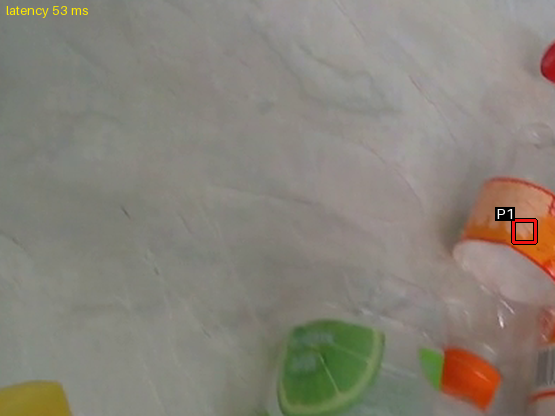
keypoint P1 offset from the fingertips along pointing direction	7 in
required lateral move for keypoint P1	right
